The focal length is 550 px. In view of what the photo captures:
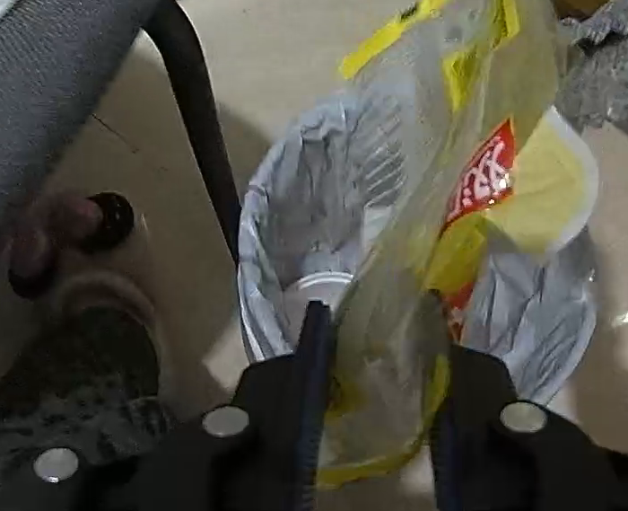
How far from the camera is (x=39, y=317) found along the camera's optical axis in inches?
22.11

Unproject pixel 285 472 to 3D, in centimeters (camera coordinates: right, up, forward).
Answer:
(-0.5, -3.1, 7.6)

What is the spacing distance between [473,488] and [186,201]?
614 millimetres

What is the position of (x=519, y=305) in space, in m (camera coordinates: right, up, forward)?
(0.180, -0.048, 0.464)

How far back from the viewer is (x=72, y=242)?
1.745 feet

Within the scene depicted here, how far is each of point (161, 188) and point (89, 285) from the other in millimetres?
175

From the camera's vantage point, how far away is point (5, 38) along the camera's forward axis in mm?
156

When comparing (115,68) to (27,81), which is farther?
(115,68)

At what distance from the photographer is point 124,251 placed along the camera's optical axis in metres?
0.575

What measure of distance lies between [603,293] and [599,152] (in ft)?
0.801

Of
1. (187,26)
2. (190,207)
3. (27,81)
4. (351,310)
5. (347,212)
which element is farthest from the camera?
(190,207)

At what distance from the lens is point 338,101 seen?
0.406 m

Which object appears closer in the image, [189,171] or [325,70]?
[189,171]

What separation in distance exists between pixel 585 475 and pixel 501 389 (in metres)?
0.026

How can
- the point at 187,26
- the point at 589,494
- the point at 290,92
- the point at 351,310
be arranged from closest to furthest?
the point at 589,494 → the point at 351,310 → the point at 187,26 → the point at 290,92

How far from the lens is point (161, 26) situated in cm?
21.5

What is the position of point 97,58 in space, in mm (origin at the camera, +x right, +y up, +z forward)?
(-78, 66, 176)

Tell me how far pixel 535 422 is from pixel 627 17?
146 millimetres

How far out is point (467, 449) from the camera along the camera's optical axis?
0.251ft

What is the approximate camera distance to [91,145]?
2.169 feet

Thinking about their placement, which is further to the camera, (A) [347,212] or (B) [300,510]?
(A) [347,212]

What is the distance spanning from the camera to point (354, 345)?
0.111 metres

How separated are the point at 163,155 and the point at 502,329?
45.1cm
